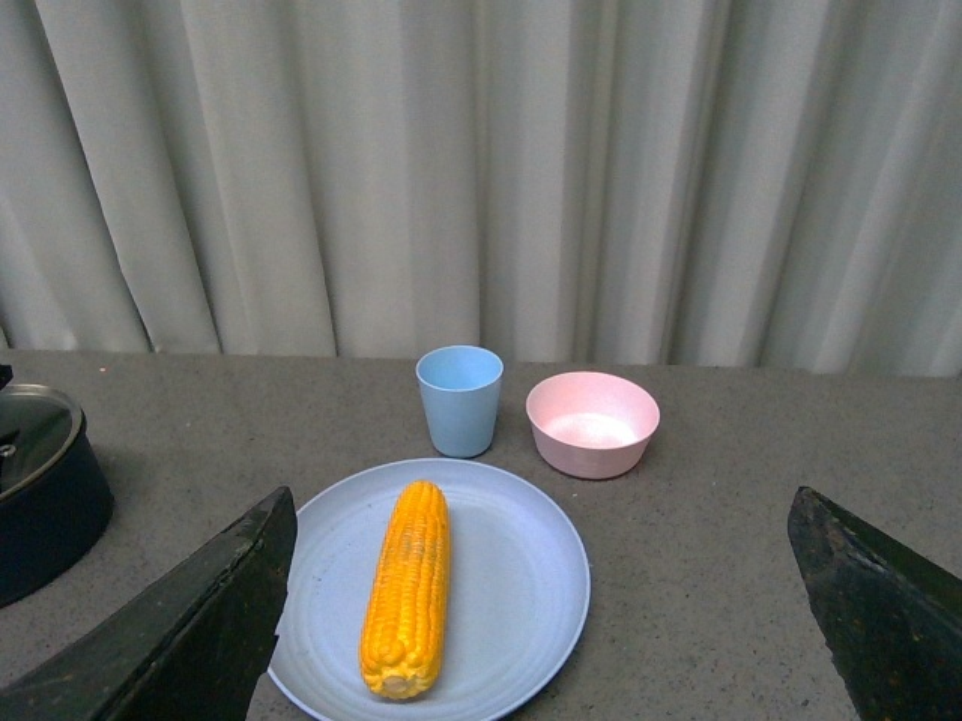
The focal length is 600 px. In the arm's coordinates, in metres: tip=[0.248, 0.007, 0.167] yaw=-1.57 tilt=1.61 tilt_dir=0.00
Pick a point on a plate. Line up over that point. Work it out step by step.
Plate: at (519, 597)
Spot straight below the gripper: below the picture
Offset right in the picture ≈ 0.010 m
Offset up in the picture ≈ 0.216 m
Picture right, in the arm's axes = (cos(yaw), sin(yaw)) = (cos(-1.57), sin(-1.57)) = (0.001, -1.000)
Picture up, in the arm's axes = (-sin(yaw), cos(yaw)) = (1.000, 0.001)
Move = offset right · picture right + offset up · picture up = 0.010 · (0.001, -1.000) + 0.216 · (1.000, 0.001) = (0.216, -0.010) m
New position = tip + move = (0.248, 0.007) + (0.216, -0.010) = (0.464, -0.003) m
Distance to move = √(0.216² + (-0.010)²) = 0.216 m
Lined up to begin with (within 0.02 m)? 0.216 ≥ 0.02, so no
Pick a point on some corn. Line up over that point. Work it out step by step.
Corn: at (402, 637)
Spot straight below the gripper: below the picture
Offset right in the picture ≈ -0.059 m
Offset up in the picture ≈ 0.150 m
Picture right, in the arm's axes = (cos(yaw), sin(yaw)) = (cos(-1.57), sin(-1.57)) = (0.001, -1.000)
Picture up, in the arm's axes = (-sin(yaw), cos(yaw)) = (1.000, 0.001)
Move = offset right · picture right + offset up · picture up = -0.059 · (0.001, -1.000) + 0.150 · (1.000, 0.001) = (0.150, 0.059) m
New position = tip + move = (0.248, 0.007) + (0.150, 0.059) = (0.398, 0.066) m
Distance to move = √(0.150² + 0.059²) = 0.161 m
Lined up to begin with (within 0.02 m)? 0.161 ≥ 0.02, so no
